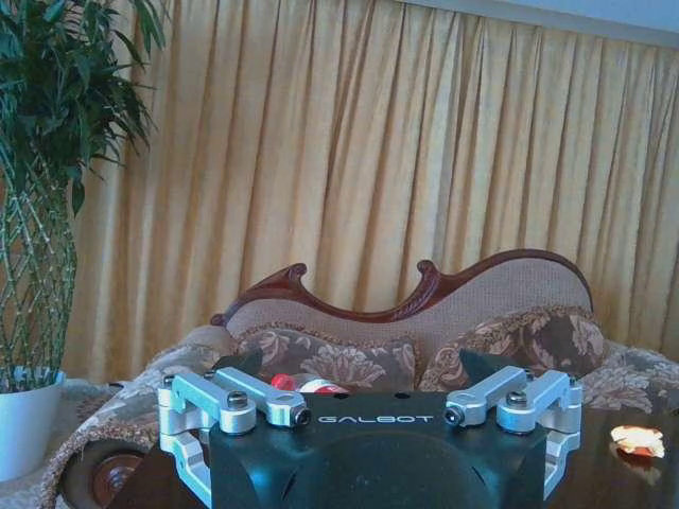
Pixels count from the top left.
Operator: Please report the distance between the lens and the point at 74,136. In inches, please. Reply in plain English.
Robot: The point at 74,136 is at a depth of 60.8in.
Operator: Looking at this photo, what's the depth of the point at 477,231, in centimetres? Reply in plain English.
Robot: Measured from the camera, the point at 477,231 is 240.0cm away.
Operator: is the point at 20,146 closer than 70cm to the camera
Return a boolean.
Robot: False
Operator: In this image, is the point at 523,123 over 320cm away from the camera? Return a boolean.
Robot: False
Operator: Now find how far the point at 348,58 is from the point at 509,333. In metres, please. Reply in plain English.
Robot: The distance of the point at 509,333 from the point at 348,58 is about 1.652m.
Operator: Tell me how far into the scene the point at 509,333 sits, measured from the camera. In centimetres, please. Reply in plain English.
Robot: The camera sees the point at 509,333 at a depth of 161.4cm.
